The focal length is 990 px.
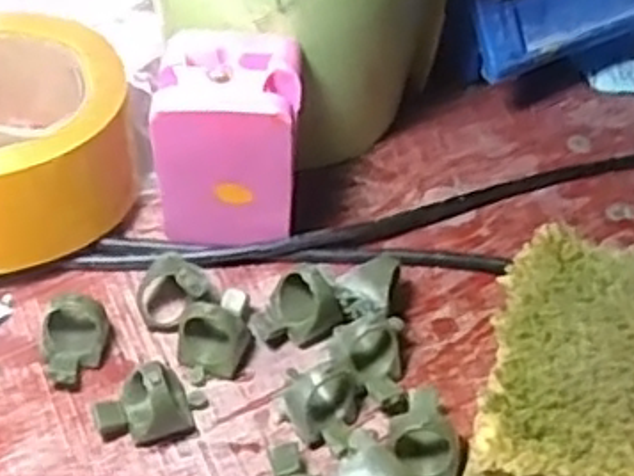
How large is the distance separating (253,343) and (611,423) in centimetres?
11.7

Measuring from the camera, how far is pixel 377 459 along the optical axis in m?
0.285

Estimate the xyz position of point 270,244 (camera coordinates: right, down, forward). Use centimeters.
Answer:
(-1.7, 0.2, 35.2)

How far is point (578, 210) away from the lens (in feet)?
1.266

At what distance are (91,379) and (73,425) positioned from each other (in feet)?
0.062

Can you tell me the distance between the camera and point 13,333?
33.2 cm

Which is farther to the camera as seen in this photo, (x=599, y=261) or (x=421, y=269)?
(x=421, y=269)

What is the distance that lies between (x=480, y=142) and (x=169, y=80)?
14.5 centimetres

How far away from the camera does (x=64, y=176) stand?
0.327 meters

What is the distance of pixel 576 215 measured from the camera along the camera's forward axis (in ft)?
1.262

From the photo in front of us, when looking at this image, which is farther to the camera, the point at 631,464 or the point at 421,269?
the point at 421,269

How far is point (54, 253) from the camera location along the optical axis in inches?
13.74

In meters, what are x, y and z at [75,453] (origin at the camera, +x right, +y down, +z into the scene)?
(-0.075, 0.067, 0.301)

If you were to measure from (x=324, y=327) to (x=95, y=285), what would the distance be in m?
0.083

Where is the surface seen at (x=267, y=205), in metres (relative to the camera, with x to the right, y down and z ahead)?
(-0.017, -0.011, 0.342)

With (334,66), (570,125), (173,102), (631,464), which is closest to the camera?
(631,464)

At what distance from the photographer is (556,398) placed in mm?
283

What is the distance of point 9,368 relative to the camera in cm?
32.3

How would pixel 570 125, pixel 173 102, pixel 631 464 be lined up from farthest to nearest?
pixel 570 125, pixel 173 102, pixel 631 464

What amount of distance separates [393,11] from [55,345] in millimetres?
165

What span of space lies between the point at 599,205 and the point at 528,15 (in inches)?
3.08

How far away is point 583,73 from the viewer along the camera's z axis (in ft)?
1.432
